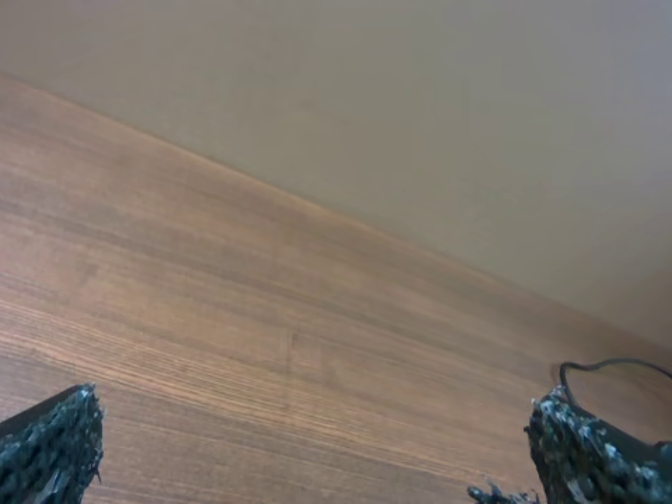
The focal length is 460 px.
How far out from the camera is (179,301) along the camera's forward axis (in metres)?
0.352

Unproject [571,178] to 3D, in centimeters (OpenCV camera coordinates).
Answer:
(32.7, -10.2, 63.7)

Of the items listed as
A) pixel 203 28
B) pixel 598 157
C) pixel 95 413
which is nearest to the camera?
pixel 95 413

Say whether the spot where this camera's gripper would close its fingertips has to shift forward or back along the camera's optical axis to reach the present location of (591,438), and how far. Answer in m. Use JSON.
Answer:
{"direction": "back", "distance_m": 0.018}

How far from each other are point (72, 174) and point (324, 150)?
29.8cm

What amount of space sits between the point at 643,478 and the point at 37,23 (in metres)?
0.647

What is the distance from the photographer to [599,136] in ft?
1.991

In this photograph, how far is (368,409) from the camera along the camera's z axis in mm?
353

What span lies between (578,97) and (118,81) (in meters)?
0.569

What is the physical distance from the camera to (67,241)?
0.348 metres

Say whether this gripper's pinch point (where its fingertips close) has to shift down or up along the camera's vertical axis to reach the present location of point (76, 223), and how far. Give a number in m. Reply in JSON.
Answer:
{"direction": "up", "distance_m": 0.058}

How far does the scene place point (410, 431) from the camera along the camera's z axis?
35.4 cm

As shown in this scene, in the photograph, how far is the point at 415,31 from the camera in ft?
1.729

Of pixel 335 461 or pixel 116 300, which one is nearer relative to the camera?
pixel 335 461

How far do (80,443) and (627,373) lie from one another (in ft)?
2.424

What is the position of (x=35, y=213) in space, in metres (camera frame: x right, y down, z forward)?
(-0.242, -0.031, 0.356)

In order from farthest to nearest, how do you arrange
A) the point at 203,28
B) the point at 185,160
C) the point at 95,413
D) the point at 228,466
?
the point at 185,160, the point at 203,28, the point at 228,466, the point at 95,413

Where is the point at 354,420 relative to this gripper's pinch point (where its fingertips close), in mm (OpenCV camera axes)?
(18, 91, 241)

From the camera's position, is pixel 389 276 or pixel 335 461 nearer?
pixel 335 461

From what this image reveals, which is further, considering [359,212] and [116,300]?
[359,212]

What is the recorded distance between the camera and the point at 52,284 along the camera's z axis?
30.7 cm

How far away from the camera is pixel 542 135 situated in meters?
0.601

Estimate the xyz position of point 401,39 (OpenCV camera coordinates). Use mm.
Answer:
(76, -247, 531)

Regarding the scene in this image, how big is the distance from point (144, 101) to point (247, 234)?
0.752 ft

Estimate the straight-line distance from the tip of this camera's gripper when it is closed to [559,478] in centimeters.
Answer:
4.8

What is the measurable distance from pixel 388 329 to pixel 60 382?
0.293 meters

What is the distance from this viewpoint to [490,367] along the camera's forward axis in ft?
1.599
